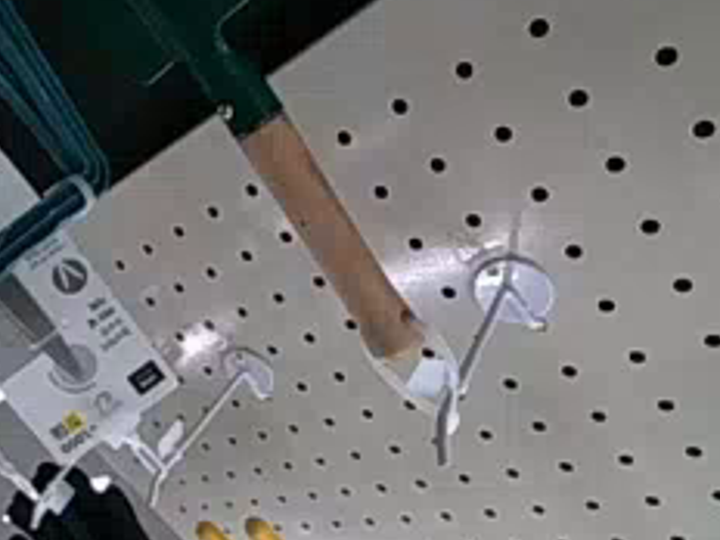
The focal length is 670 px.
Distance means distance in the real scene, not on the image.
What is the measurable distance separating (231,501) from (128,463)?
93 mm

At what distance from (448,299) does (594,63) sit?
0.12 metres

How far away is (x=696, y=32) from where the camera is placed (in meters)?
0.23

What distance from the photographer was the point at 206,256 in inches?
13.95

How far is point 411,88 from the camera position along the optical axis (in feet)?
0.88

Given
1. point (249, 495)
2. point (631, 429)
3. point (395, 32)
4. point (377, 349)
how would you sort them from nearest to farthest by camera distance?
point (377, 349)
point (395, 32)
point (631, 429)
point (249, 495)

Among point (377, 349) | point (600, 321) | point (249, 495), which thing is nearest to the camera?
point (377, 349)

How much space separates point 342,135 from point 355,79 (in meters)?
0.03

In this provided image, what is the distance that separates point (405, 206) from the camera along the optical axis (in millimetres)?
298

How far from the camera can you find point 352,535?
0.46 m

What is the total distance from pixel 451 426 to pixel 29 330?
0.642ft

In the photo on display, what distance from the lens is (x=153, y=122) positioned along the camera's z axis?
0.33 m

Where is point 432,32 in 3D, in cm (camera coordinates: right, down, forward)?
(2.6, -8.7, 25.3)

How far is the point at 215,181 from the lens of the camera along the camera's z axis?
32.5 cm

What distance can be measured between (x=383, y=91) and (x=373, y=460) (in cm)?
22.8

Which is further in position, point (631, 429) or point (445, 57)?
point (631, 429)

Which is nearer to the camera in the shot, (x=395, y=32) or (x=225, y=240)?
(x=395, y=32)

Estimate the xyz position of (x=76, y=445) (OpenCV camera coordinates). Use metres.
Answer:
(-0.139, 0.087, 0.312)

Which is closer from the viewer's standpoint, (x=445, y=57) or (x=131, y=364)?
(x=445, y=57)

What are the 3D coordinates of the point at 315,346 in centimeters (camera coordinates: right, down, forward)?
(-2.5, 4.1, 36.6)

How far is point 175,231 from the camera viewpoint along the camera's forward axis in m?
0.35

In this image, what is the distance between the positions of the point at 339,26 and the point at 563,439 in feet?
0.73

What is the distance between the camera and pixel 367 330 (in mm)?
221
